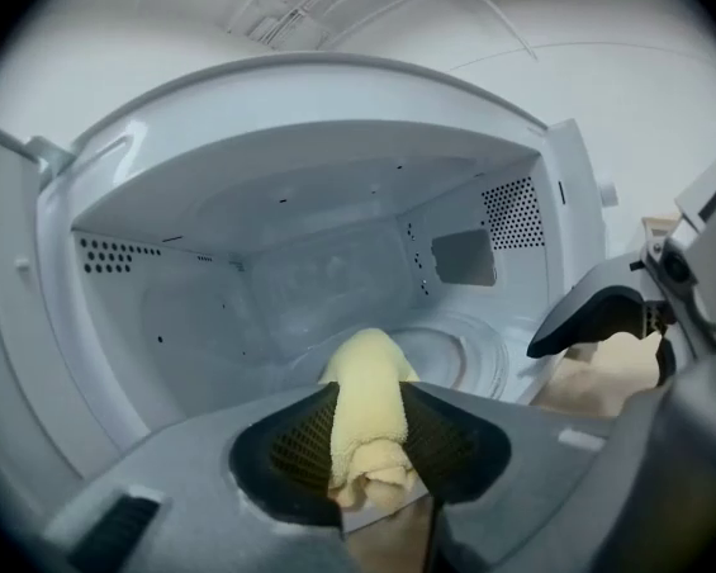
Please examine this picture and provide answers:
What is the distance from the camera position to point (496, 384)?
0.426 ft

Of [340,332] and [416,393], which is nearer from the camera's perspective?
[416,393]

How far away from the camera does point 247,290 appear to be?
272 millimetres

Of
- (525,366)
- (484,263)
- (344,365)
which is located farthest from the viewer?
(484,263)

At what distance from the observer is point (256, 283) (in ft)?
0.943

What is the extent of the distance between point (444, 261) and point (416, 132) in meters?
0.226

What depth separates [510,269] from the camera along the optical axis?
0.563 ft

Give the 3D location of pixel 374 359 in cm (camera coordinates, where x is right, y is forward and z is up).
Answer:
(0.9, 9.9, -3.9)

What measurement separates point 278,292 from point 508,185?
0.339m

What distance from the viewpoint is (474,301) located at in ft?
0.769

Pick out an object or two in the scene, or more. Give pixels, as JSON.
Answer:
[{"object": "rolled yellow cloth", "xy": [366, 407]}]

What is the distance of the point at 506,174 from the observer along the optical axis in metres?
0.139

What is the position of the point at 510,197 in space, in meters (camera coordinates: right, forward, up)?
(0.149, 0.147, 0.090)

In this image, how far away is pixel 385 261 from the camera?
14.15 inches

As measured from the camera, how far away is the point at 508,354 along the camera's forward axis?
15.4 centimetres

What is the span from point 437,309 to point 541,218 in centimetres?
20.9

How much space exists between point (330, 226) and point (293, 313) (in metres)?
0.158

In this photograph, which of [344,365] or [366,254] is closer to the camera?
[344,365]
